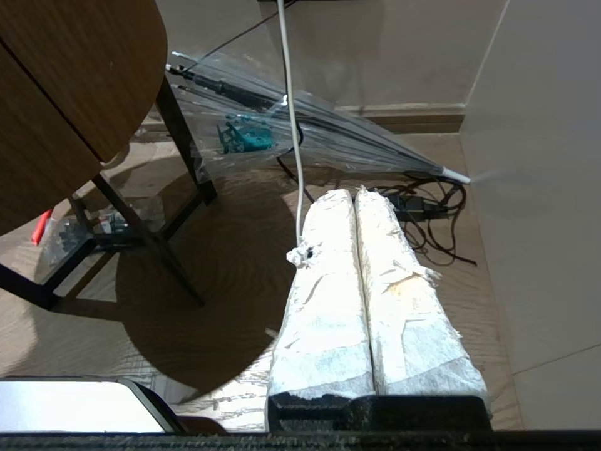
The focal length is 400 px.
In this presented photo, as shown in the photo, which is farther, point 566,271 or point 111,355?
point 111,355

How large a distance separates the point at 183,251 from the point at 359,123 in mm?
430

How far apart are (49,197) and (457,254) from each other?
2.171 ft

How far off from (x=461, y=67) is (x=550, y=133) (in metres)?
0.288

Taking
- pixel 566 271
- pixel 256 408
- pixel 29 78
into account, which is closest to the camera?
pixel 29 78

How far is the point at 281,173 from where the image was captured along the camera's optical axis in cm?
86.3

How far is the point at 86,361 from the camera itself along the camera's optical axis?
2.340ft

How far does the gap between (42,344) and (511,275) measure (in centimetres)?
82.2

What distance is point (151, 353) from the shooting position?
2.336ft

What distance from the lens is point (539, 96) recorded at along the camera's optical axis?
0.535 metres

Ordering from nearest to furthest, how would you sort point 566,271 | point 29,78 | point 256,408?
point 29,78, point 566,271, point 256,408

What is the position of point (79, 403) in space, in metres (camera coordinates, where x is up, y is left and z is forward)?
(-0.188, 0.233, 0.428)

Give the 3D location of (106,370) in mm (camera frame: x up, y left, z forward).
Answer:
(-254, 340, 710)

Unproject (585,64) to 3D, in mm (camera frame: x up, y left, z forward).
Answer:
(182, -321, 436)

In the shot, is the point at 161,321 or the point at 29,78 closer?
the point at 29,78

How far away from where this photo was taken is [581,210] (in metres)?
0.451

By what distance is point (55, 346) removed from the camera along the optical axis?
729 millimetres

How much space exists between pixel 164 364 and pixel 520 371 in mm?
591

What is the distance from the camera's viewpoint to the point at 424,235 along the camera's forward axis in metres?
0.779

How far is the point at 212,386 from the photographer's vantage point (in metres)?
0.680

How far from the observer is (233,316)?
2.398 feet

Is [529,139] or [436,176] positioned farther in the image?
[436,176]

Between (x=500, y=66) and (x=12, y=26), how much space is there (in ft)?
2.177
